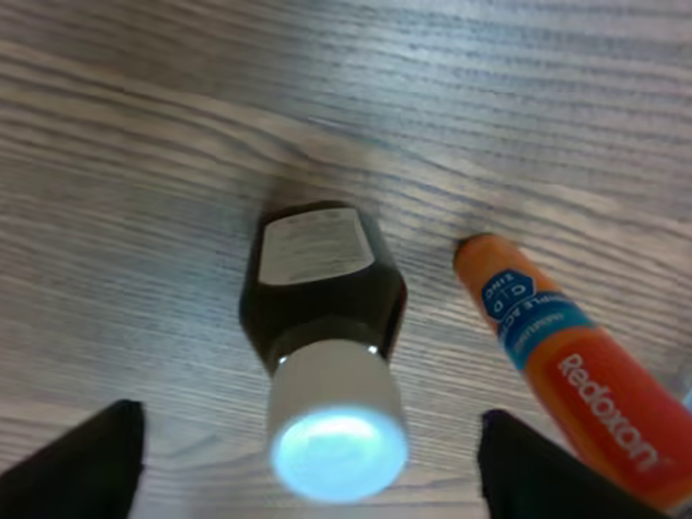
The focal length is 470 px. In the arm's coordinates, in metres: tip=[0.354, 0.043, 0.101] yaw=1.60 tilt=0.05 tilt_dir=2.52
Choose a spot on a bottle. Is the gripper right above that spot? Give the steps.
Bottle: at (326, 294)
Spot straight below the gripper: (305, 427)
Offset right in the image ≈ 0.006 m
Offset up in the image ≈ 0.012 m
Image right, in the arm's axes = (cos(yaw), sin(yaw)) = (cos(1.60), sin(1.60)) = (-0.029, 1.000)
Image up, in the arm's axes = (-sin(yaw), cos(yaw)) = (-1.000, -0.029)
Move = offset right × image right + offset up × image up = 0.006 × (-0.029, 1.000) + 0.012 × (-1.000, -0.029) = (-0.012, 0.006) m
Target = tip + move = (0.354, 0.043) + (-0.012, 0.006) = (0.342, 0.049) m
Length of the move = √((-0.012)² + 0.006²) = 0.013 m
Lined up (within 0.02 m)? 0.013 < 0.02, so yes
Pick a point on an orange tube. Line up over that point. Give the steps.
Orange tube: at (636, 437)
Spot straight below the gripper: (305, 427)
Offset right in the image ≈ 0.075 m
Offset up in the image ≈ -0.009 m
Image right, in the arm's axes = (cos(yaw), sin(yaw)) = (cos(1.60), sin(1.60)) = (-0.029, 1.000)
Image up, in the arm's axes = (-sin(yaw), cos(yaw)) = (-1.000, -0.029)
Move = offset right × image right + offset up × image up = 0.075 × (-0.029, 1.000) + (-0.009) × (-1.000, -0.029) = (0.007, 0.075) m
Target = tip + move = (0.354, 0.043) + (0.007, 0.075) = (0.361, 0.118) m
Length of the move = √(0.007² + 0.075²) = 0.075 m
Lined up already (within 0.02 m)? 0.075 ≥ 0.02, so no
